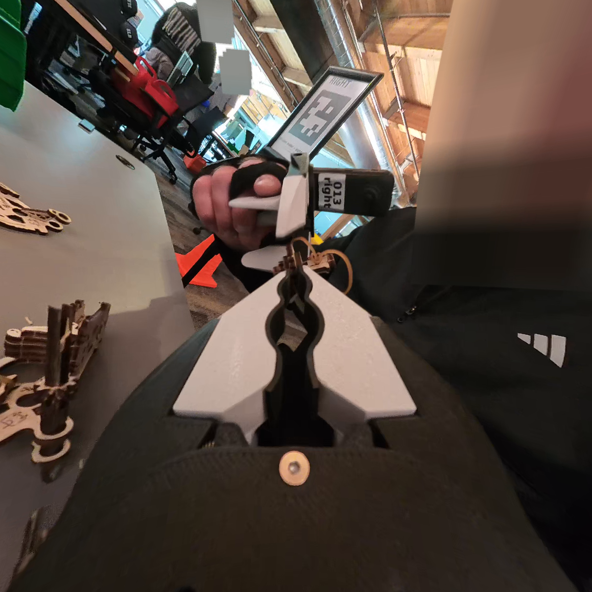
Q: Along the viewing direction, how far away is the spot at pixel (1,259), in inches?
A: I'd estimate 7.1 inches.
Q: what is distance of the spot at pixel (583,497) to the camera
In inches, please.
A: Around 6.9 inches.
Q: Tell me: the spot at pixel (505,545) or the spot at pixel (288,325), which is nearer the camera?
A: The nearer one is the spot at pixel (505,545).
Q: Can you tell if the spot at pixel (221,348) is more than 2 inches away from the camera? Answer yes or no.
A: yes
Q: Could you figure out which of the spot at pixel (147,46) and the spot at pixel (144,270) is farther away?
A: The spot at pixel (147,46), it's more distant.
